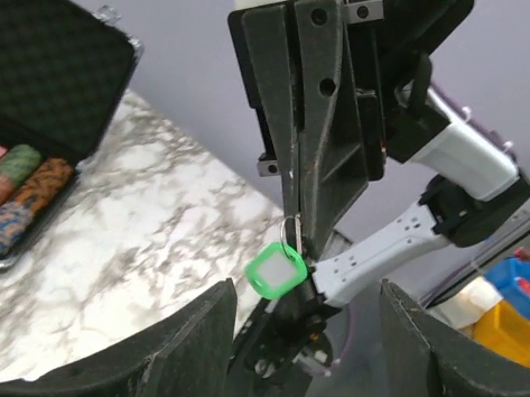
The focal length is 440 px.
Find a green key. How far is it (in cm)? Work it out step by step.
Pixel: (279, 268)
Edge pixels: (260, 253), (292, 289)
Apparent size = √((292 − 260)² + (289 − 253)²) = 48 px
Actual size ≈ 2.1 cm
Distance from the camera = focal length × actual size / apparent size = 440 × 2.1 / 48 = 19.2 cm
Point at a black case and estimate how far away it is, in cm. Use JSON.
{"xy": [49, 66], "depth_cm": 63.1}
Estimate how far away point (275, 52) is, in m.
0.213
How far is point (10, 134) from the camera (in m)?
0.645
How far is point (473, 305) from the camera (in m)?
0.999
